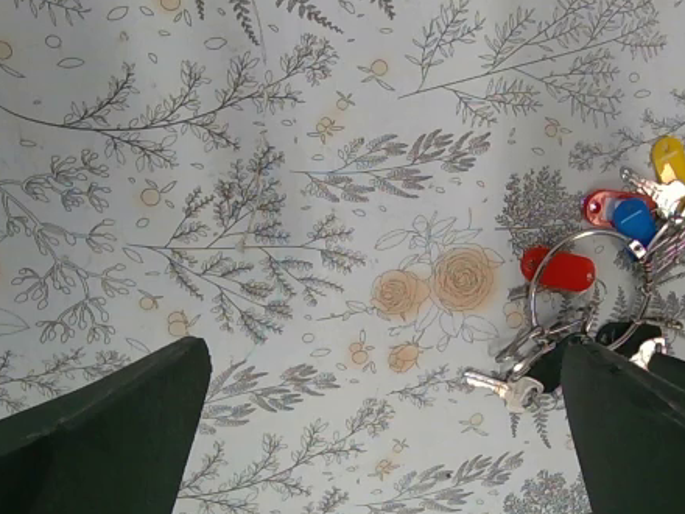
Question: Trimming the image upward from its lower edge, which of the yellow key at (668,156) or the red-headed key at (569,270) is the last to be trimmed off?
A) the yellow key
B) the red-headed key
Answer: A

Question: To drag the yellow key at (668,156) away from the centre of the photo, which way should it be pulled, right or left?
A) left
B) right
Answer: B

